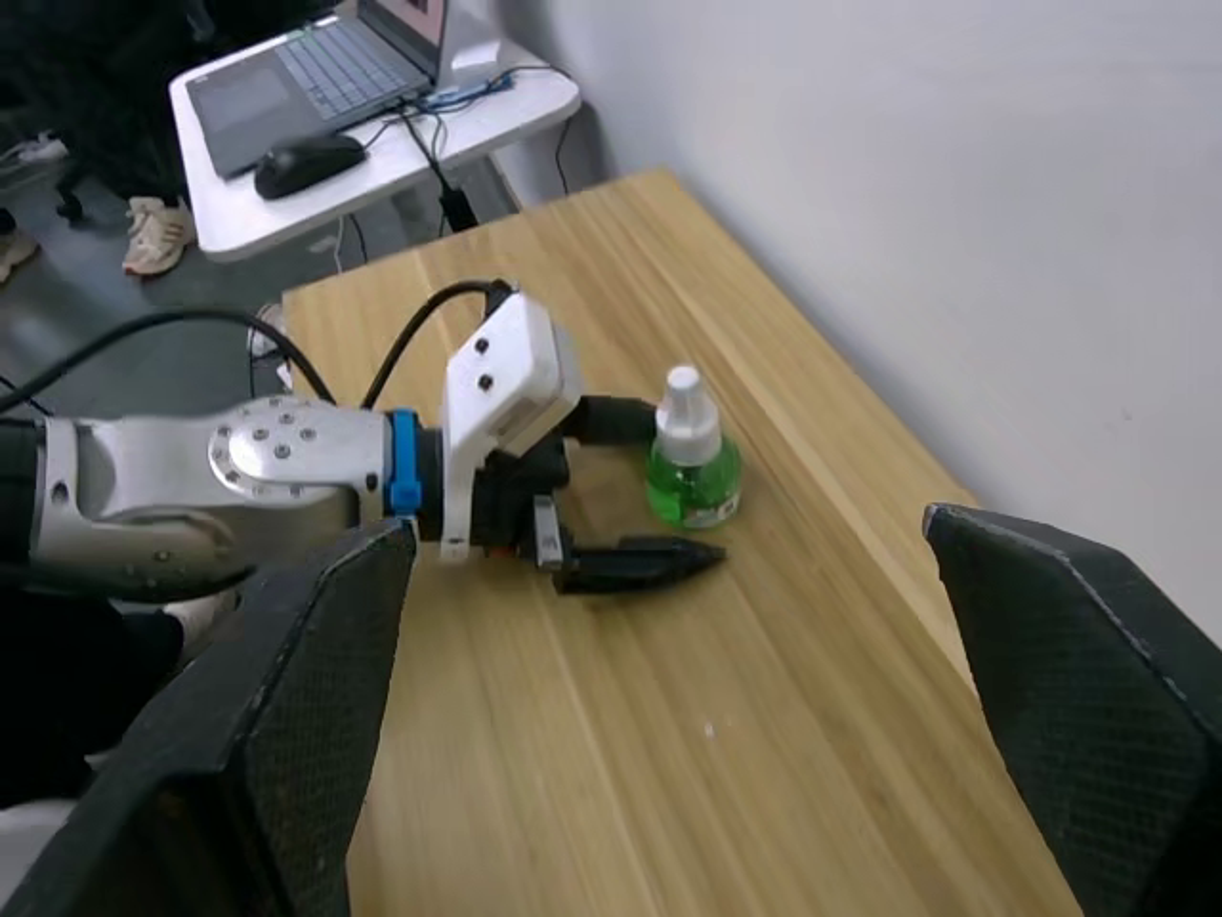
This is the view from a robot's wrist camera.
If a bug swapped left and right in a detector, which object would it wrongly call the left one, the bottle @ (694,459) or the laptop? the bottle
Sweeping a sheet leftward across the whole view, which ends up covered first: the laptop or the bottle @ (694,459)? the bottle
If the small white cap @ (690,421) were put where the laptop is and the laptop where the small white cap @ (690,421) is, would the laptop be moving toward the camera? yes
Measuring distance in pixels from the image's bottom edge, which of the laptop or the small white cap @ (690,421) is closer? the small white cap
